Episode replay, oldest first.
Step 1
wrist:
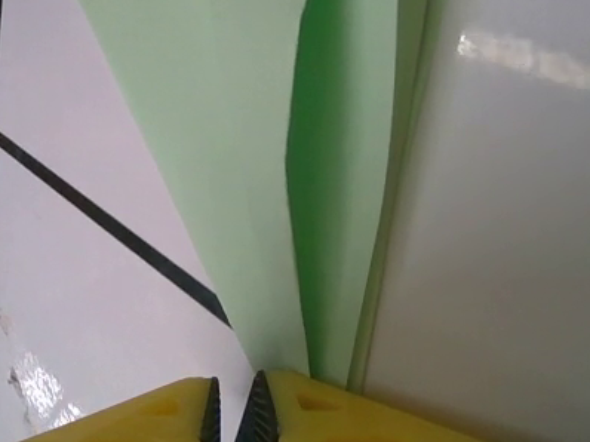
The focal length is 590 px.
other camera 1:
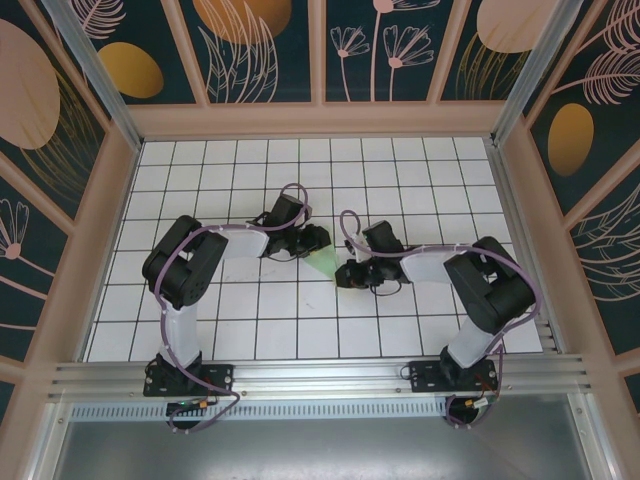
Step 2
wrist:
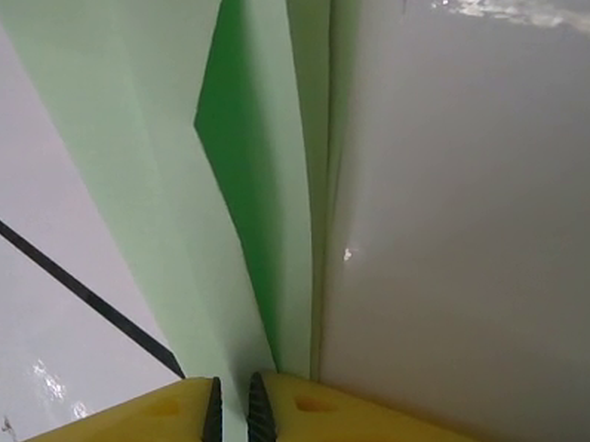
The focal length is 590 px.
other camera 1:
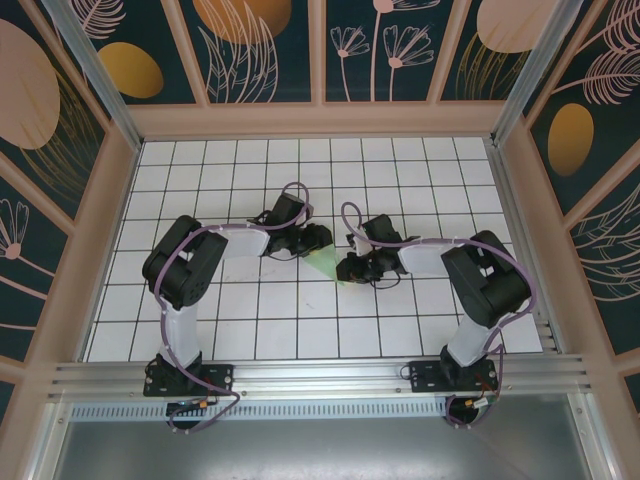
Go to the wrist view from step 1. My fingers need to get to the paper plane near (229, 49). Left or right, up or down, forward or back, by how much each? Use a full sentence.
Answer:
The displacement from the fingertips to the paper plane near (229, 49) in the end-effector frame is 0.2 cm to the left, 5.2 cm up and 1.9 cm forward.
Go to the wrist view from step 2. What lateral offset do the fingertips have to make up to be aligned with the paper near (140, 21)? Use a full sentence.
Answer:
The arm's lateral step to align the jaws with the paper near (140, 21) is 1.6 cm to the left.
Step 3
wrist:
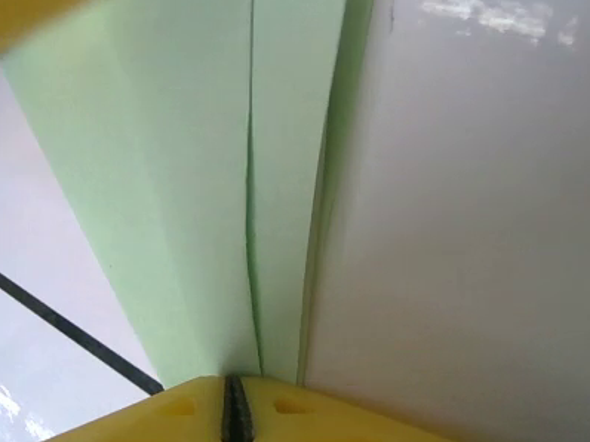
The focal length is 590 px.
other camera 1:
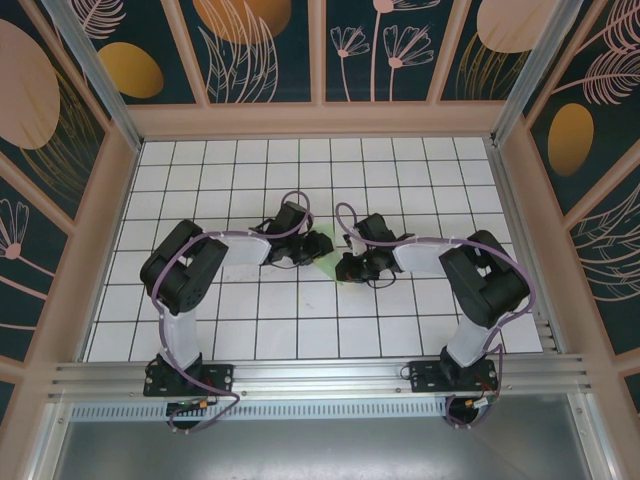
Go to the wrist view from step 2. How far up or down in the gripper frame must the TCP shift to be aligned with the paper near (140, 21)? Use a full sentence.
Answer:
In the gripper's frame, the paper near (140, 21) sits relative to its pointing line, up or down, at 5.5 cm up.
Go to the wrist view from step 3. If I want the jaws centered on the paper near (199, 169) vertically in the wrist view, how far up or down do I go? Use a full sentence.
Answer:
In gripper coordinates, the vertical delta from the gripper's pointing axis to the paper near (199, 169) is 3.7 cm up.
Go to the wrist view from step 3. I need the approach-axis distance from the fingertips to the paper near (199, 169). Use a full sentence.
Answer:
Along the tool axis, the paper near (199, 169) sits beyond the tool tip by 1.0 cm.
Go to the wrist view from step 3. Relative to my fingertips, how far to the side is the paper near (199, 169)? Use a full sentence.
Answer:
Measured sideways from the fingers, the position of the paper near (199, 169) is 0.6 cm to the left.
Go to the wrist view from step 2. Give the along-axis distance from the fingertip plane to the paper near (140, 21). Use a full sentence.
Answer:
Looking down the gripper's axis, the fingertips are behind the paper near (140, 21) by 2.9 cm.
